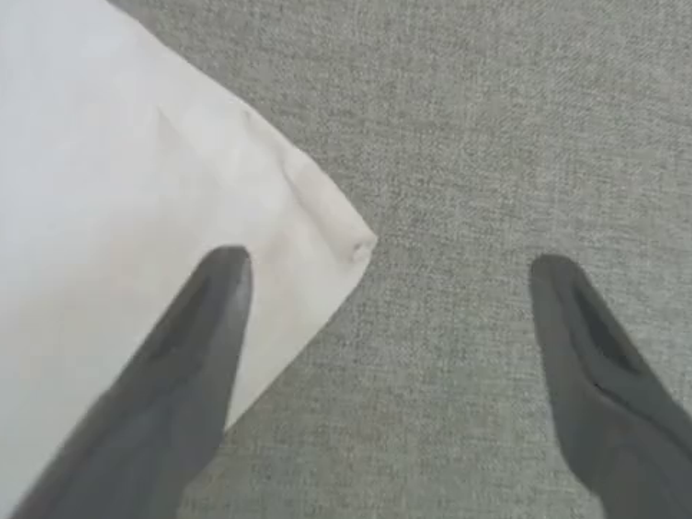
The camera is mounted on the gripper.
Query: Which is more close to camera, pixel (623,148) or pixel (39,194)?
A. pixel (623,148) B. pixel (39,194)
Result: B
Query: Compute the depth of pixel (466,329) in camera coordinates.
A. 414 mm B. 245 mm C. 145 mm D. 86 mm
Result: C
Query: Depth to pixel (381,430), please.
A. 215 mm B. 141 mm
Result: B
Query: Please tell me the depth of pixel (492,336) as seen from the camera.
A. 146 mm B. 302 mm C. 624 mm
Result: A
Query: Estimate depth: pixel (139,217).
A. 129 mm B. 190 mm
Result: A
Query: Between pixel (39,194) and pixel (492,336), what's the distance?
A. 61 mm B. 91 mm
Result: B
